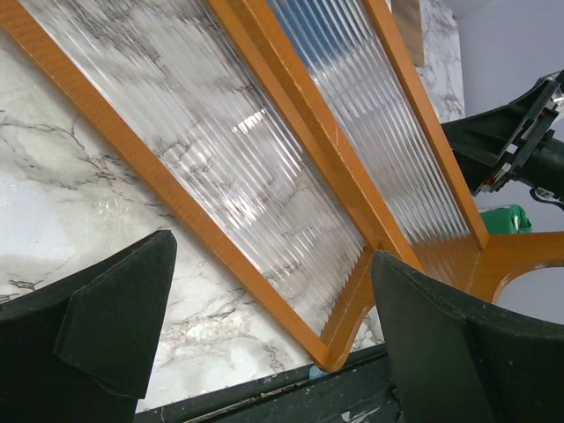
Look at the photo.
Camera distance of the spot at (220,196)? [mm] I'd estimate 334 mm.
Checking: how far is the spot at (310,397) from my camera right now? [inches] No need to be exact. Maybe 15 in.
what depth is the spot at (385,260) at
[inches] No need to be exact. Its depth is about 5 in.
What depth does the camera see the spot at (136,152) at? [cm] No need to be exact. Depth: 26 cm.
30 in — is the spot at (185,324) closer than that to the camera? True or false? True.
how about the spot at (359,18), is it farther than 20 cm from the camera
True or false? True.
